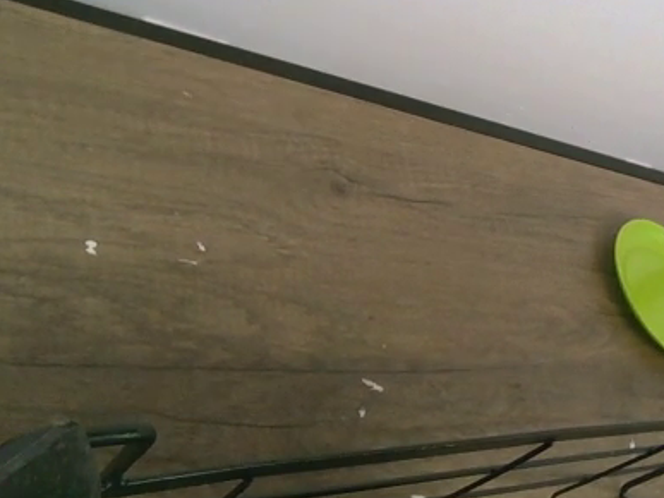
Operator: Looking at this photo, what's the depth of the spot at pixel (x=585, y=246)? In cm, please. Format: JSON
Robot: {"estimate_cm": 59.9}
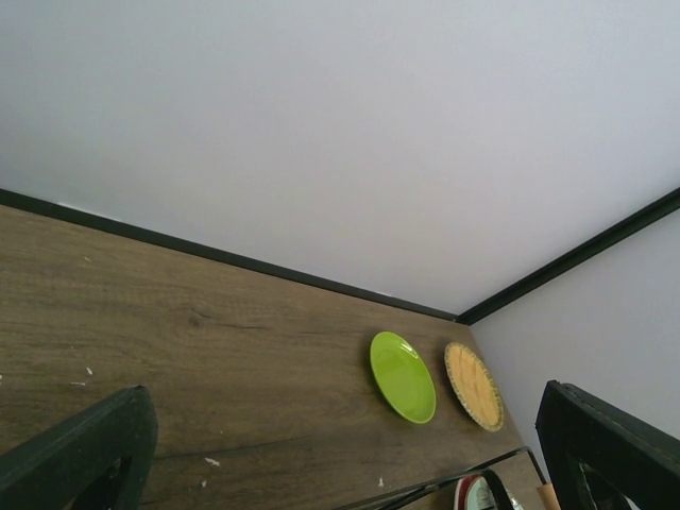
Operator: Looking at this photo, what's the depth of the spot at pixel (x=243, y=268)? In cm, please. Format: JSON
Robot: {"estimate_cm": 58.7}
